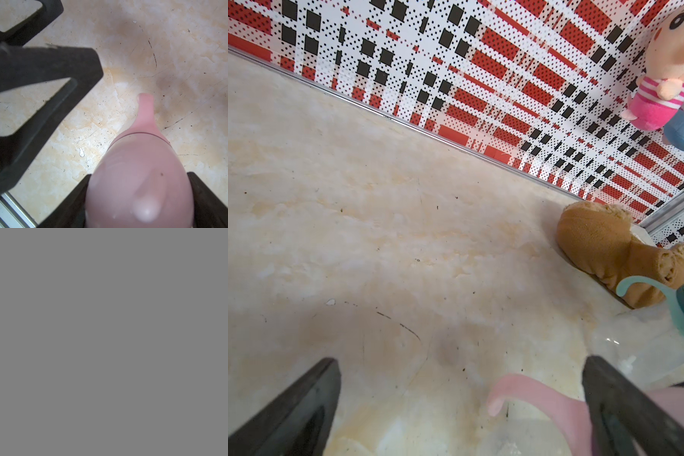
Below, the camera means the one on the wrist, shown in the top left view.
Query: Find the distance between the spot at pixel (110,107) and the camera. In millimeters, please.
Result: The depth is 245mm.
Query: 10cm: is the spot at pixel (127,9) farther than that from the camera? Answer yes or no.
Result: yes
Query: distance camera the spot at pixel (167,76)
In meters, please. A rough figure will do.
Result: Looks like 0.22m.
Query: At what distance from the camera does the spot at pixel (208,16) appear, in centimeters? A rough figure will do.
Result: Somewhere near 20cm.
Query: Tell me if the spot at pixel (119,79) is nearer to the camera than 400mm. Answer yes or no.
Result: yes
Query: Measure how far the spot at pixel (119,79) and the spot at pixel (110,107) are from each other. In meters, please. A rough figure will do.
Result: My estimate is 0.05m.
